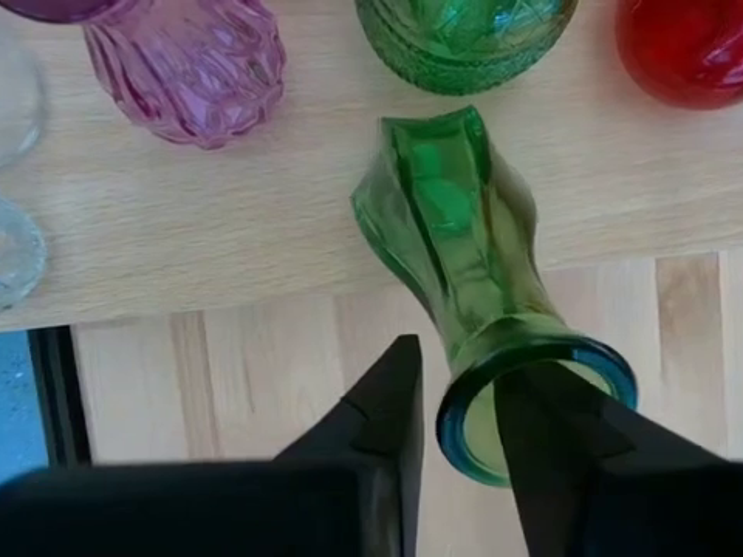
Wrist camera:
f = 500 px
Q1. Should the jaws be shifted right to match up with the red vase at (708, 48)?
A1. yes

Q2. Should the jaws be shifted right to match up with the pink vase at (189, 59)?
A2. no

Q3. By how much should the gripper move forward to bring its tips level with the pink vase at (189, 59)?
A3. About 4.7 cm, forward only.

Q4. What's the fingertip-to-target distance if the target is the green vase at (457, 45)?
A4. It's 9.6 cm.

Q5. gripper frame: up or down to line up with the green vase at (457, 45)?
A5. The gripper should go up.

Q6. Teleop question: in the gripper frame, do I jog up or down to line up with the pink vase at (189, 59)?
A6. Shift up.

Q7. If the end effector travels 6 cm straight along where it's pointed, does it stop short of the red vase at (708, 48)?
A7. yes

